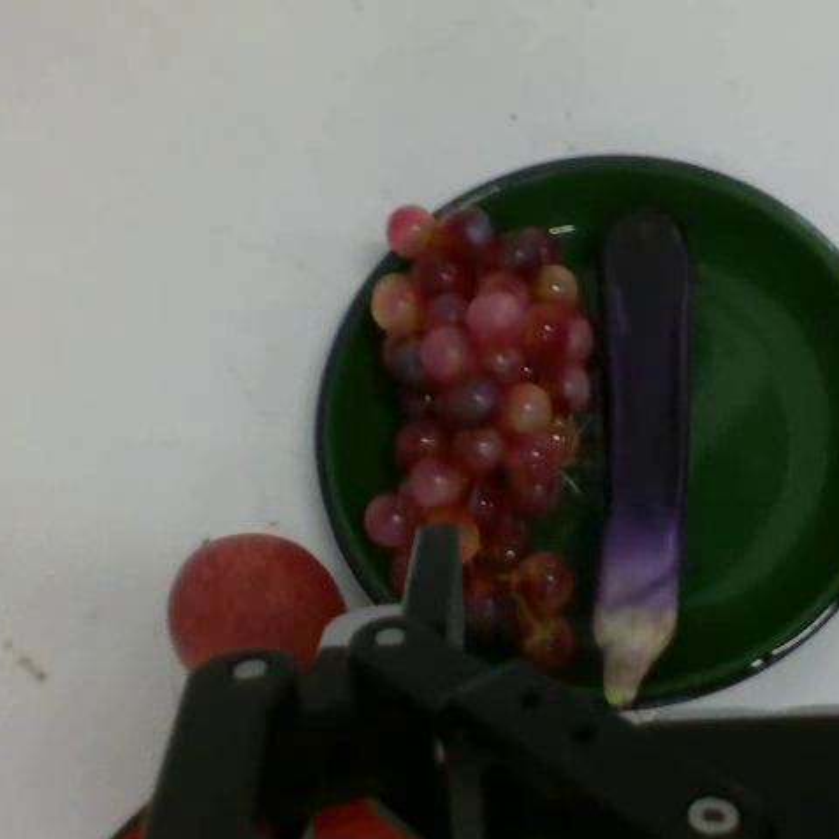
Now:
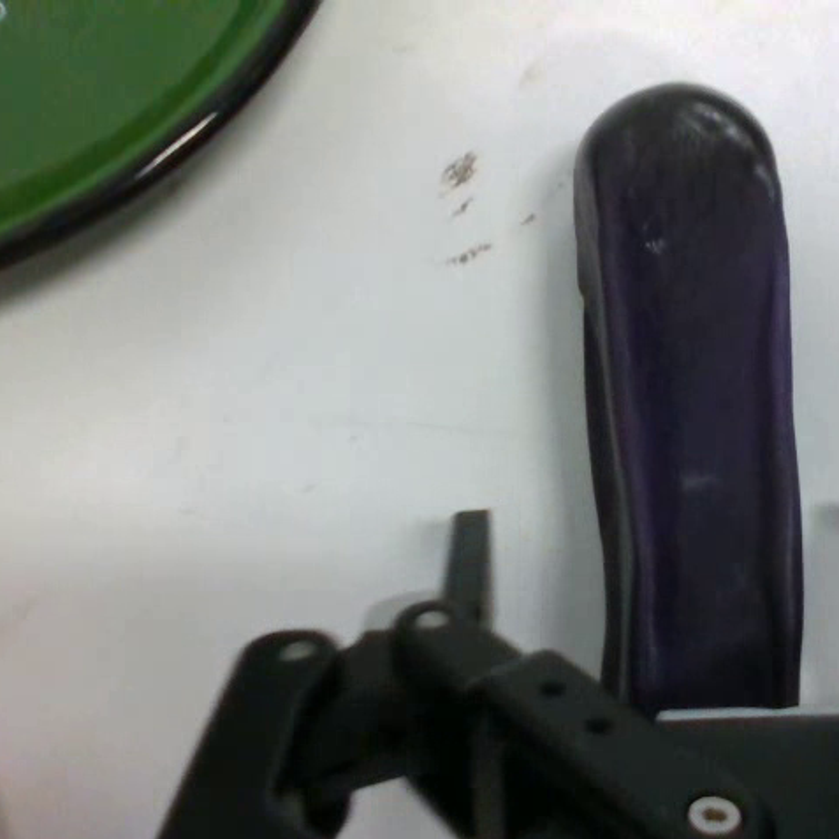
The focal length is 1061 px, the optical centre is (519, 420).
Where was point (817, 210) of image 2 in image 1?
out of view
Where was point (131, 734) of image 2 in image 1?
out of view
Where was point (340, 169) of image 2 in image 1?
out of view
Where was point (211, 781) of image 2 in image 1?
on the gripper
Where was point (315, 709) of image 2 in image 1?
on the gripper
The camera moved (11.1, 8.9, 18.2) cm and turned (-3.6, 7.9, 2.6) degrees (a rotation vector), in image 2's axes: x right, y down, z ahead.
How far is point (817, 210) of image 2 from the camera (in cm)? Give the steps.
Match in image 1: out of view, so can't triangulate
Depth by eye ≈ 23.2 cm
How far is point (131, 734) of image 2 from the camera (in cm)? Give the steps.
Match in image 1: out of view, so can't triangulate
Depth by eye ≈ 19.6 cm
